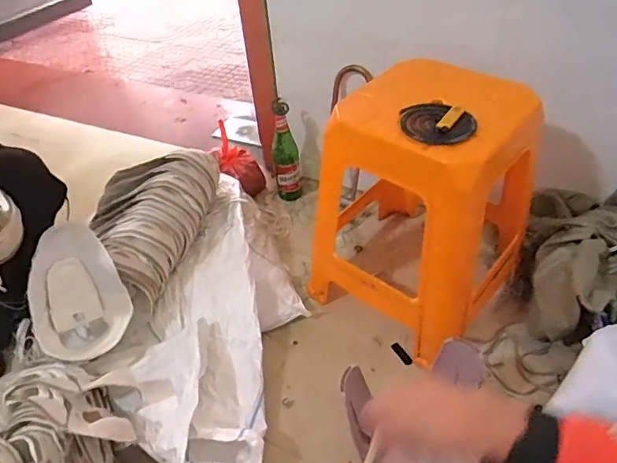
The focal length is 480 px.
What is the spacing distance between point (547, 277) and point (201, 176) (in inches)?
31.65

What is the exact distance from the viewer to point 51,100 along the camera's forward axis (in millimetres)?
2104

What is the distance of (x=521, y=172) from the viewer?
0.946 m

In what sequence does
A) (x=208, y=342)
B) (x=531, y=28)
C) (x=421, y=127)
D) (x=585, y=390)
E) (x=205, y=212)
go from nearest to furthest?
(x=421, y=127) → (x=585, y=390) → (x=208, y=342) → (x=205, y=212) → (x=531, y=28)

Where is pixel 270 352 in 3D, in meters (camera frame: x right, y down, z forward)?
(-0.079, 0.250, 1.002)

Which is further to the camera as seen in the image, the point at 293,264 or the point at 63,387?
the point at 293,264

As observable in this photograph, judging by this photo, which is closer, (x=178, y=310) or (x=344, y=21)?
(x=178, y=310)

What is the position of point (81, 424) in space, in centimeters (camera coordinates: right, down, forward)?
(-36.8, 31.2, 78.5)

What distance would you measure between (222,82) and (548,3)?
1348 millimetres

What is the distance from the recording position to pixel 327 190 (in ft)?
3.029

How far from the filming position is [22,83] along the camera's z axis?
2046mm

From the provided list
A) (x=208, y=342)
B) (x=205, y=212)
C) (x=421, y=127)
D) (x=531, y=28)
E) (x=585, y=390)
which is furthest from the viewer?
(x=531, y=28)

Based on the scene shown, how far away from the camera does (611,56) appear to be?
1.111 meters

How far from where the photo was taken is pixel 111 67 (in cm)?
231.4

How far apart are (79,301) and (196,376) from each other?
28.5cm

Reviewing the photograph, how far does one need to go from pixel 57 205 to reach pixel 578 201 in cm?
117.7

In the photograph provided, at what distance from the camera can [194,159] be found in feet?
3.863

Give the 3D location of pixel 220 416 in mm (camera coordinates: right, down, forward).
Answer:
(-170, 357, 938)

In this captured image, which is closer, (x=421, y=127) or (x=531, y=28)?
(x=421, y=127)

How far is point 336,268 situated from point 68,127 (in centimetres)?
121.1

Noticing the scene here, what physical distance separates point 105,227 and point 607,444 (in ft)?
3.218

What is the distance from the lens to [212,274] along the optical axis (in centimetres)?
109.5

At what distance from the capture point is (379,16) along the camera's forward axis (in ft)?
3.830
